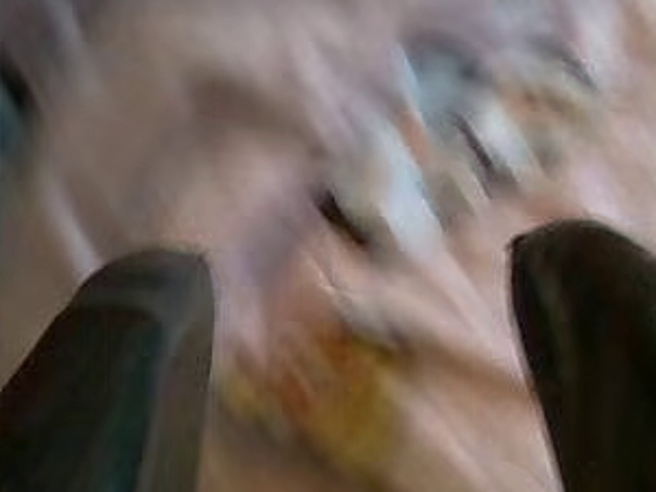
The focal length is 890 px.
How far off is the spot at pixel [611, 169] from whoever took this picture in m?
=> About 0.297 m.
How far off is the spot at pixel [200, 51] from whoever took this picture in m?
=> About 0.337 m.
How far off is the spot at pixel [335, 66] from whoever took this picture in m?
=> About 0.353 m.
How far off is the spot at pixel [200, 106] from whoever took this picture in m?
=> About 0.340 m.
